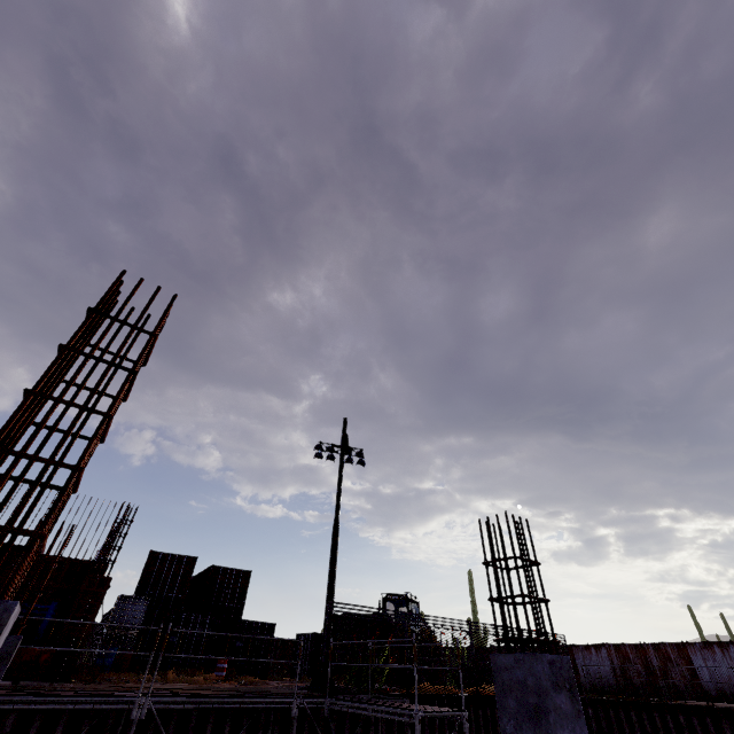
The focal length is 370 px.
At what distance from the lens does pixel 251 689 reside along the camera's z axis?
446 inches

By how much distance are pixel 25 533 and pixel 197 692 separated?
1121cm

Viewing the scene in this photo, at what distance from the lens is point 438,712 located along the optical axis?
8.22 m

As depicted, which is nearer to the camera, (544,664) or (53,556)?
(544,664)

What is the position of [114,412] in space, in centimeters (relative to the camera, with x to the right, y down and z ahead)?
(-202, 36, 293)

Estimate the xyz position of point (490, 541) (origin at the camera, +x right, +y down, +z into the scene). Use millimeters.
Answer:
(1678, 2381, 4996)

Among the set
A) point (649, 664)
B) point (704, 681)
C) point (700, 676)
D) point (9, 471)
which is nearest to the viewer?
point (9, 471)

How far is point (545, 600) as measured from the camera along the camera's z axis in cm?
436

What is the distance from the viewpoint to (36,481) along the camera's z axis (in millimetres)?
2217

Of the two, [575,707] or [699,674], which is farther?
[699,674]

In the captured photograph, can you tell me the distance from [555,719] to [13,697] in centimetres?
1020

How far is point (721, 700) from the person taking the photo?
54.9 feet

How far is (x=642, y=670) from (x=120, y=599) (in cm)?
2605

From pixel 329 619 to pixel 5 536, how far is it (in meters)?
15.4

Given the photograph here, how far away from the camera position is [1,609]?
1.85 m

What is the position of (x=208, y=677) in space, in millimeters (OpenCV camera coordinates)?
(-6692, 13069, 15461)

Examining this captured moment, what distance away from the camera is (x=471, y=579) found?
39000 millimetres

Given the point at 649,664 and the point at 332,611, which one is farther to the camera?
the point at 649,664

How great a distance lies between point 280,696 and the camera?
399 inches

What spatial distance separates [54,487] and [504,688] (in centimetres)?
468

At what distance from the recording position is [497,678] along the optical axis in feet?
13.2

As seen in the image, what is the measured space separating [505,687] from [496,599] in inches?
31.7

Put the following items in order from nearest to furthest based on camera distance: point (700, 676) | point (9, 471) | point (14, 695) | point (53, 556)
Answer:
1. point (9, 471)
2. point (14, 695)
3. point (53, 556)
4. point (700, 676)
